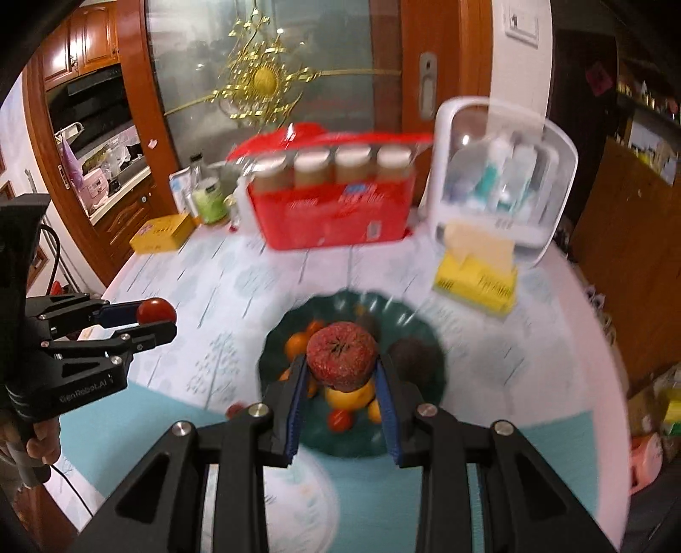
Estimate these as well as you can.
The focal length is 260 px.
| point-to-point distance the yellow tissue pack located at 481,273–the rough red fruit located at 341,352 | 32.7 cm. |
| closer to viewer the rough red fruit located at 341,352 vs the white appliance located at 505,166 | The rough red fruit. |
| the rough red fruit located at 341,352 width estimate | 2.9 cm. |
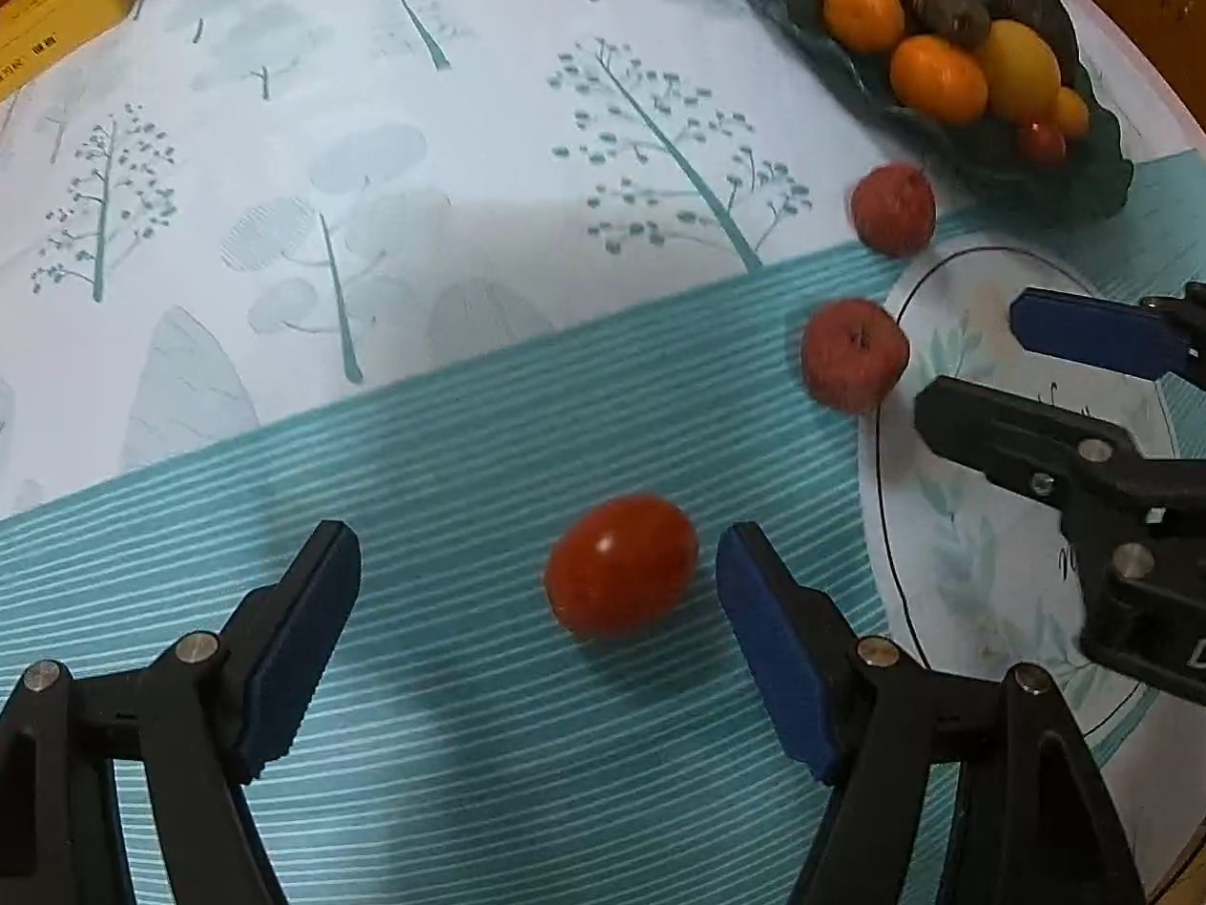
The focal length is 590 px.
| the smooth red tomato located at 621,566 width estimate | 3.5 cm. |
